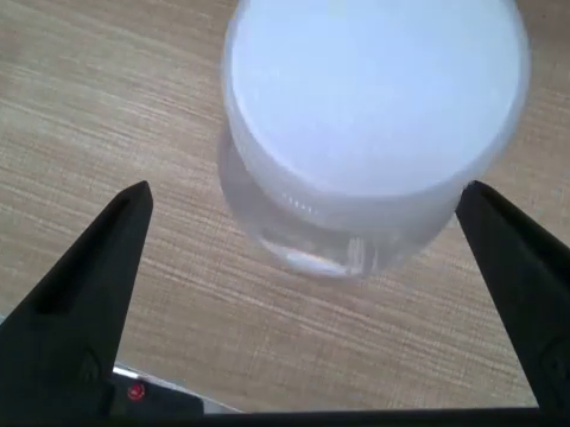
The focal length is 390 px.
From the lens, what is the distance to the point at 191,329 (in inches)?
9.35

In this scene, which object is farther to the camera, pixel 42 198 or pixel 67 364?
pixel 42 198

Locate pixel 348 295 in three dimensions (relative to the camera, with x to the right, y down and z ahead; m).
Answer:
(0.039, 0.050, 0.238)

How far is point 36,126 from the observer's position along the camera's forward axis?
0.26 metres

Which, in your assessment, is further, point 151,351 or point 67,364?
point 151,351

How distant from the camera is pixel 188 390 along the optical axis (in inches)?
9.10

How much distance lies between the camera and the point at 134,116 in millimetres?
259

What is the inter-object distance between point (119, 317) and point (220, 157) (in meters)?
0.17

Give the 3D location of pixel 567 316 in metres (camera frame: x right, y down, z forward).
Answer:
(0.053, 0.019, 0.075)

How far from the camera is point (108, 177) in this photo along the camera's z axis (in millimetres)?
254

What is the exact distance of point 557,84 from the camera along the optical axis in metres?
0.25

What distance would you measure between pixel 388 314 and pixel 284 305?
6.3 centimetres

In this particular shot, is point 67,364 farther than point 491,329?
No

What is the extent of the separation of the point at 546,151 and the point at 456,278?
0.10m

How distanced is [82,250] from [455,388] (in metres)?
0.23

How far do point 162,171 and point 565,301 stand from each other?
0.744 ft

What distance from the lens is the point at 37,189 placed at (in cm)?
25.4

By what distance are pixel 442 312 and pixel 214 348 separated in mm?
139

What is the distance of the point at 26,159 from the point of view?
0.26m

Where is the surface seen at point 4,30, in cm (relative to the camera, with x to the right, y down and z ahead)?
(-20.6, -13.5, 27.4)

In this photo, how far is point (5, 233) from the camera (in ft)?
0.82
